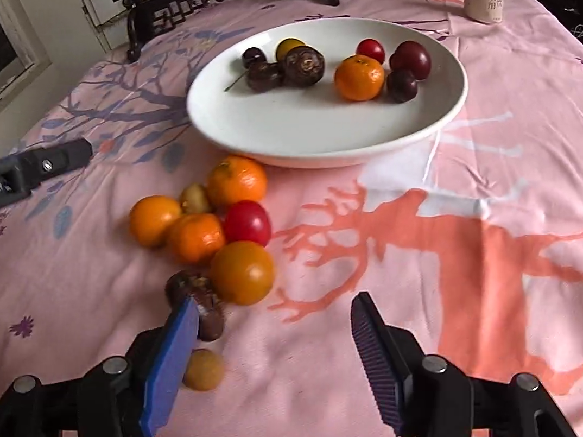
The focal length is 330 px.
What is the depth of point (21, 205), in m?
0.325
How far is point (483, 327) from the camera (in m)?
0.148
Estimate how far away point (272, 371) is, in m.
0.165
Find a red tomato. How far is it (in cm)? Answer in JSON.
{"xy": [246, 222], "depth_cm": 20.0}
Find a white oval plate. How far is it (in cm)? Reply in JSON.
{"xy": [285, 126], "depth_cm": 27.9}
